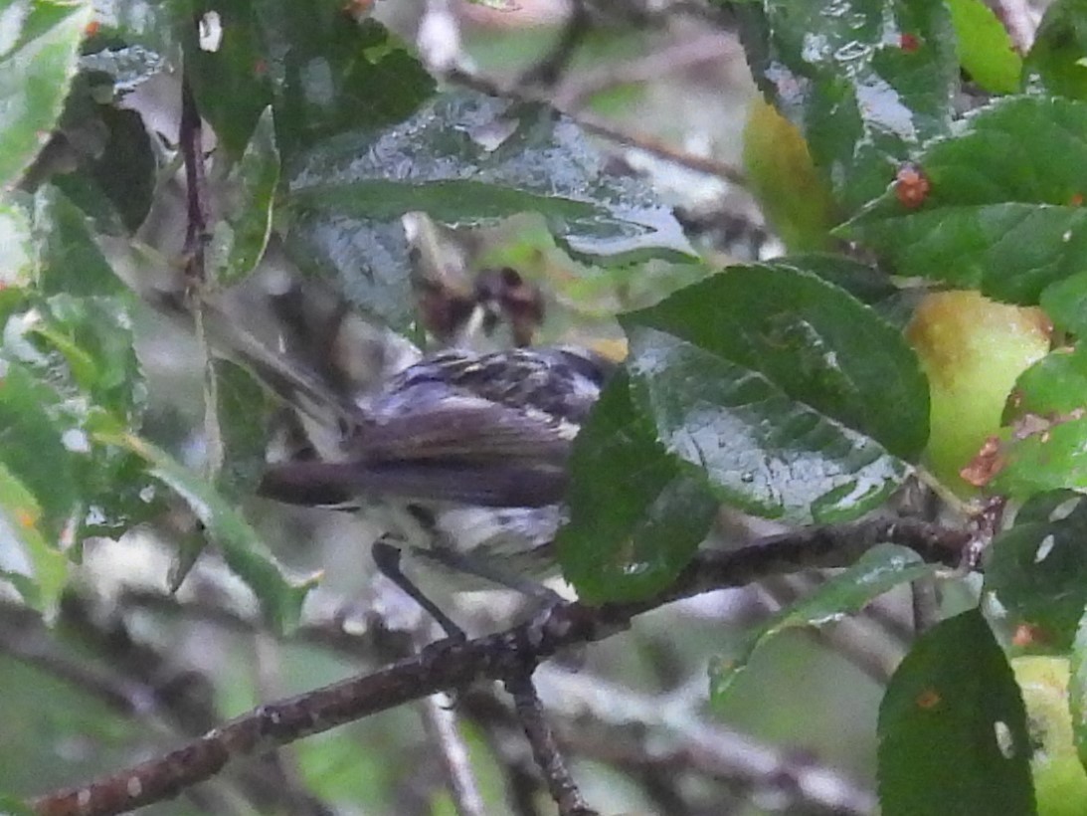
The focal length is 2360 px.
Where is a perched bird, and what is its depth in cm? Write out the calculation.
Position in the image: (460, 458)
Endpoints: (262, 494), (598, 396)
Apparent size = √((598 − 262)² + (494 − 396)²) = 350 px
Real size ≈ 6.1 cm
Depth = focal length × real size ÷ apparent size = 2360 × 6.1 ÷ 350 = 41.1 cm
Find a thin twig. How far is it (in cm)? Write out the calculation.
Position in the image: (609, 129)
Endpoints: (451, 73), (744, 179)
Apparent size = √((744 − 451)² + (179 − 73)²) = 312 px
Real size ≈ 6.7 cm
Depth = focal length × real size ÷ apparent size = 2360 × 6.7 ÷ 312 = 50.7 cm
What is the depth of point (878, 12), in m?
0.309
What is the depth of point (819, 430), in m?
0.291
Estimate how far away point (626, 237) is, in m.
0.316
